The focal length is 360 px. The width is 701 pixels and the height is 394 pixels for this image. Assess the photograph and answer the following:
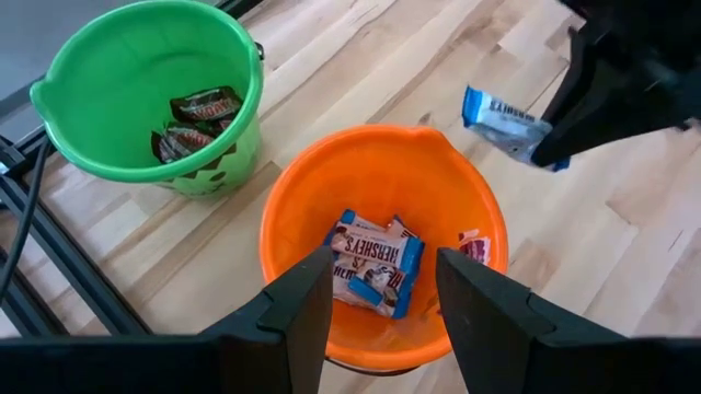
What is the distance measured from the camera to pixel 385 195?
342 millimetres

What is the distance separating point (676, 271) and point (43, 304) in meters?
0.65

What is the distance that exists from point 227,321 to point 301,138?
14.36 inches

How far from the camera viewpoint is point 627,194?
15.67 inches

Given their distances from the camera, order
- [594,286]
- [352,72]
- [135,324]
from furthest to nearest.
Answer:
[352,72], [594,286], [135,324]

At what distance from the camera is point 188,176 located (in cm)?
28.6

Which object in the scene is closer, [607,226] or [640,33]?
[640,33]

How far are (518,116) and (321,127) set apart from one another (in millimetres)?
238

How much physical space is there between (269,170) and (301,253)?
141mm

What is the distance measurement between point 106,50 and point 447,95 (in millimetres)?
355

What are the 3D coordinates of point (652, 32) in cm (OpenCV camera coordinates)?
(15.3, -8.6, 18.0)

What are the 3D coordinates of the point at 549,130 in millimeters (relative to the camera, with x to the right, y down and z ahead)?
(129, -46, 232)

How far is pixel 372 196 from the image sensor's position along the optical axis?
1.132 feet

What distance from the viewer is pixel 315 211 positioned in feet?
1.02

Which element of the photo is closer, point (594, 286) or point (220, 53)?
point (220, 53)

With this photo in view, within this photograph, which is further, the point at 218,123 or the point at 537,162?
the point at 218,123

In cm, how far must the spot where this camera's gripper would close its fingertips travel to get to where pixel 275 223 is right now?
14.8

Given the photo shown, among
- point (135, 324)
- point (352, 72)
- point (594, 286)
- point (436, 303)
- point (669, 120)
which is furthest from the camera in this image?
point (352, 72)

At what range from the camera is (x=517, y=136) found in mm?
230

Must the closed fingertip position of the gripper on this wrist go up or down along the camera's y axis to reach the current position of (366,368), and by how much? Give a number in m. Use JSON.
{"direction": "down", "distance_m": 0.082}

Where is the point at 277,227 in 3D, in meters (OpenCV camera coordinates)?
(-0.053, 0.019, 0.247)

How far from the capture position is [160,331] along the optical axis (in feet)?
1.13

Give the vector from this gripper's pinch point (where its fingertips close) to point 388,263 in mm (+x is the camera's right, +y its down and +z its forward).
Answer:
(21, 38, 214)

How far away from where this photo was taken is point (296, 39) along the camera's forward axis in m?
0.46

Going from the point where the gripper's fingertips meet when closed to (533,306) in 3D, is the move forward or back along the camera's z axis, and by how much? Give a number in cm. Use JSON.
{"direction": "back", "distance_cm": 4.1}

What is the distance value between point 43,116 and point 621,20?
386 mm

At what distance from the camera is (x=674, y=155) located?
41.5 cm
